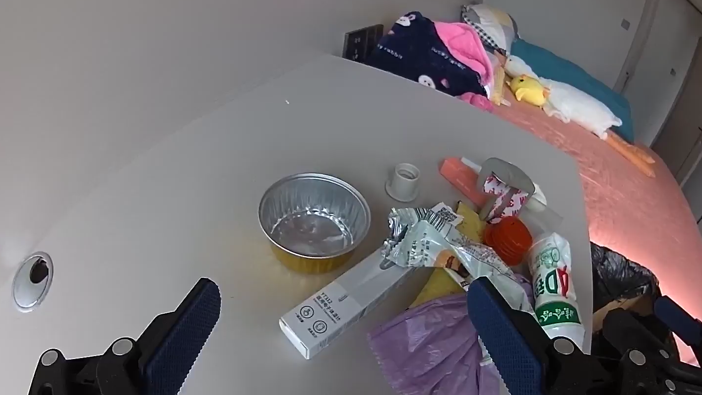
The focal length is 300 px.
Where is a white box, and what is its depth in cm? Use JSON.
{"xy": [315, 322], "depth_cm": 16.8}
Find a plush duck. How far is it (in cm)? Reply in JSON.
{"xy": [526, 88], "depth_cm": 123.0}
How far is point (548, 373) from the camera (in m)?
0.057
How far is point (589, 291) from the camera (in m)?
0.231
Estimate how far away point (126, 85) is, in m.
0.225
